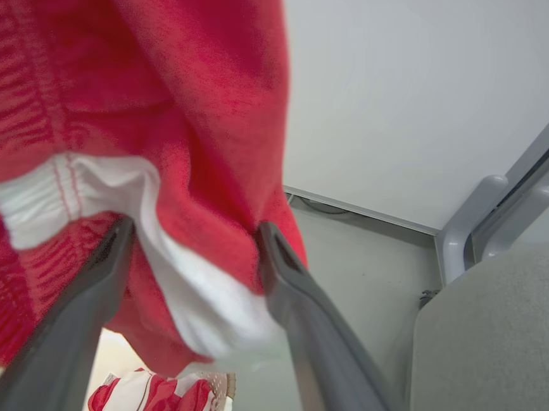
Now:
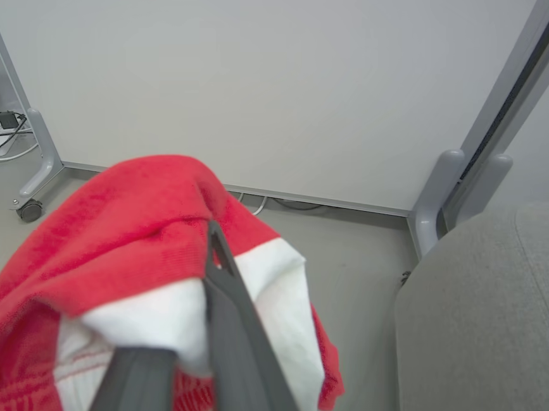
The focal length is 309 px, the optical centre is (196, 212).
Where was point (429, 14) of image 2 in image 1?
[502, 34]
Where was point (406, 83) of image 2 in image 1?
[463, 100]
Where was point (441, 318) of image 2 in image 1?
[469, 344]
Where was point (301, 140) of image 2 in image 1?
[342, 143]
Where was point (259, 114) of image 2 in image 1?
[304, 110]
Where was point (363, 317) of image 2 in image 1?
[377, 329]
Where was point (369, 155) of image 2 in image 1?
[409, 169]
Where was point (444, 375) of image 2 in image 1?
[467, 400]
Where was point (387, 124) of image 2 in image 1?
[435, 139]
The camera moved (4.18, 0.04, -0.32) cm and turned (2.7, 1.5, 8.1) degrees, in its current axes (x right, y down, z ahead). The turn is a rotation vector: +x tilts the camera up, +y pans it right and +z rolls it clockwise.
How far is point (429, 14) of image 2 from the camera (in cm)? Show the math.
Same point in image 1: (502, 34)
Lens distortion: too large to triangulate
Depth ≈ 43.7 cm
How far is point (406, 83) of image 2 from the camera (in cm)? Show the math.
Same point in image 1: (463, 100)
Lens distortion: too large to triangulate
Depth ≈ 50.7 cm
